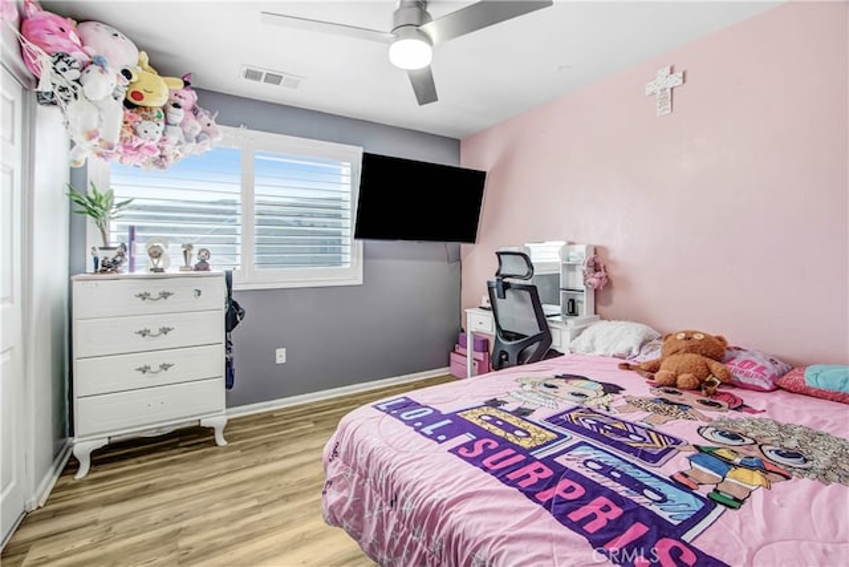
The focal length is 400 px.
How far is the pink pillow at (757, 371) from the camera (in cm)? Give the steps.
Endpoints: (725, 355), (789, 370)
True size ≈ 31.5 cm
Size in the image = √((789 - 725)² + (370 - 355)²) = 66 px
Depth = focal length · true size / size in the image = 400 · 31.5 / 66 = 190.9 cm
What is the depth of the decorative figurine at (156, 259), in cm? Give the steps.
Endpoints: (155, 242), (157, 272)
True size ≈ 18.9 cm
Size in the image = √((157 - 155)² + (272 - 242)²) = 30 px
Depth = focal length · true size / size in the image = 400 · 18.9 / 30 = 252.0 cm
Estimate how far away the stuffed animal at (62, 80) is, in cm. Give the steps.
Endpoints: (59, 53), (59, 106)
True size ≈ 24.0 cm
Size in the image = 106 - 53 = 53 px
Depth = focal length · true size / size in the image = 400 · 24.0 / 53 = 181.1 cm
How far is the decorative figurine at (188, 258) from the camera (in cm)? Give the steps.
Endpoints: (187, 242), (186, 270)
True size ≈ 18.8 cm
Size in the image = √((187 - 186)² + (270 - 242)²) = 28 px
Depth = focal length · true size / size in the image = 400 · 18.8 / 28 = 268.6 cm
